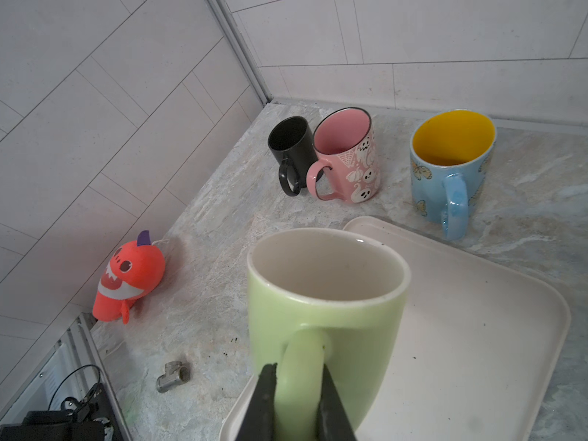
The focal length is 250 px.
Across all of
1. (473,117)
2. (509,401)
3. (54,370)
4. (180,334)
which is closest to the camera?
(509,401)

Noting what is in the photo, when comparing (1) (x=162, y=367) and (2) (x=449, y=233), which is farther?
(1) (x=162, y=367)

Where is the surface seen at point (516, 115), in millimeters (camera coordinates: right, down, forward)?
(360, -157, 409)

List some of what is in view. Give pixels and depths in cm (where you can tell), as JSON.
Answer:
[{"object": "beige tray", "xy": [491, 324], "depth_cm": 27.1}, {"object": "black mug", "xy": [291, 149], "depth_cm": 43.1}, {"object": "pink mug", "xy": [353, 160], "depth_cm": 35.4}, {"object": "green mug", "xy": [322, 298]}, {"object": "blue mug", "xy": [449, 168], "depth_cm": 26.9}]

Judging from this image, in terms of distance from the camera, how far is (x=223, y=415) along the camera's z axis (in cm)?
34.2

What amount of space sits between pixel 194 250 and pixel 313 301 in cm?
51.3

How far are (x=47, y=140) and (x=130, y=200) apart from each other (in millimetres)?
174

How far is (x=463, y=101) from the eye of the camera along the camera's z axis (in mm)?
444

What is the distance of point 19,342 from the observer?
533 millimetres

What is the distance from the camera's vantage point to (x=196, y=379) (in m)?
0.389

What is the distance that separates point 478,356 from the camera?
261 millimetres

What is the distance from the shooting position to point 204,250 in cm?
53.5

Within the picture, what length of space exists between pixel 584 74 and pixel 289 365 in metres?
0.505

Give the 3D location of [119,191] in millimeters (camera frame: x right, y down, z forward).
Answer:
(-410, -62, 590)

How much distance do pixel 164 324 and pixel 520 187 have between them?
623 mm

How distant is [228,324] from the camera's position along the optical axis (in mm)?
417

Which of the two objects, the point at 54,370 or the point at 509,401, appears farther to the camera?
the point at 54,370

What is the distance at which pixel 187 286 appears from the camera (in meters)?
0.502
